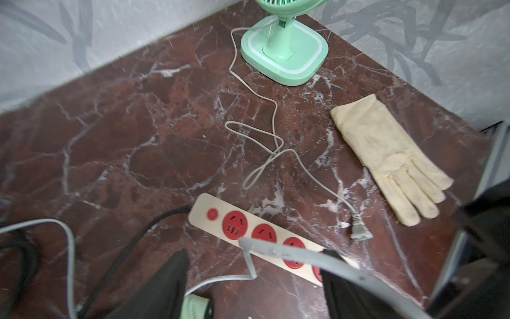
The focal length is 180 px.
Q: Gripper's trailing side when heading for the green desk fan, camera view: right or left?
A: left
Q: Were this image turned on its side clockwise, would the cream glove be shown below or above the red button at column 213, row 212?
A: below
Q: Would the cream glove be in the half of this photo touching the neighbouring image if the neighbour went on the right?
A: yes
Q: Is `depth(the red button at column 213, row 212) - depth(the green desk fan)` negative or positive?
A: negative
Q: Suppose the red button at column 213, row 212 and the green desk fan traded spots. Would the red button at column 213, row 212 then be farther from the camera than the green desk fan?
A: yes
